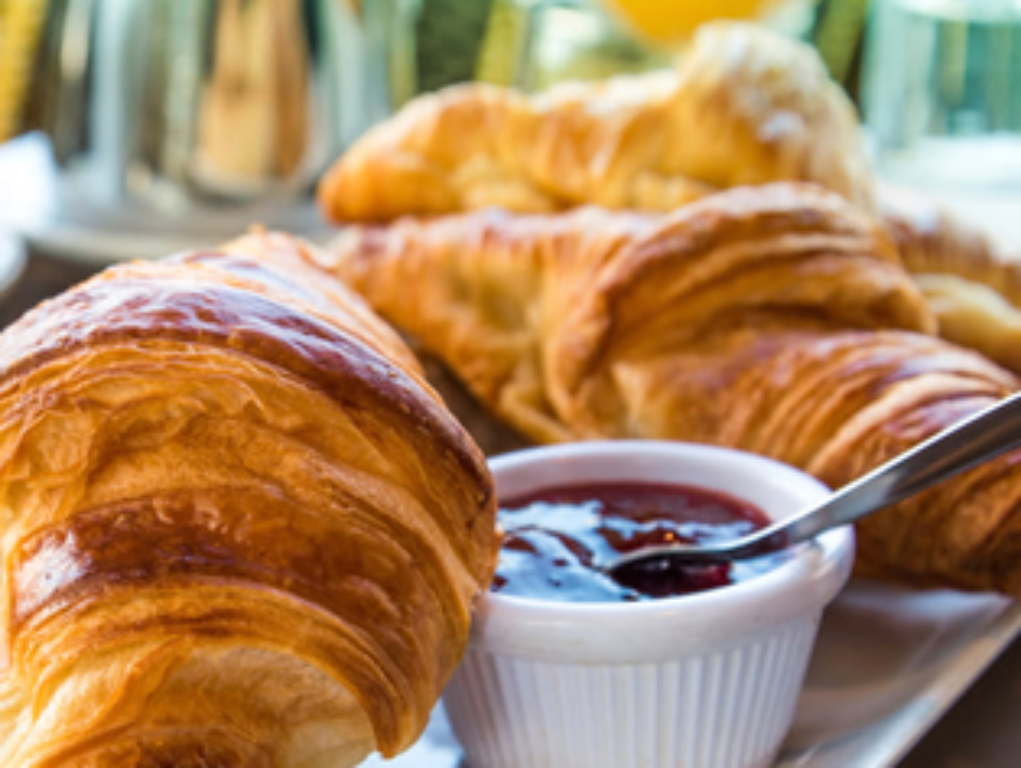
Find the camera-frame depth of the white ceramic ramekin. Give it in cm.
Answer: 40.0 cm
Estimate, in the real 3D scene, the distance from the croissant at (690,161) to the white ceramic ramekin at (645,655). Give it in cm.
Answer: 16.0 cm
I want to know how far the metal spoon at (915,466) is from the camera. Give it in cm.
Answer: 41.4 cm
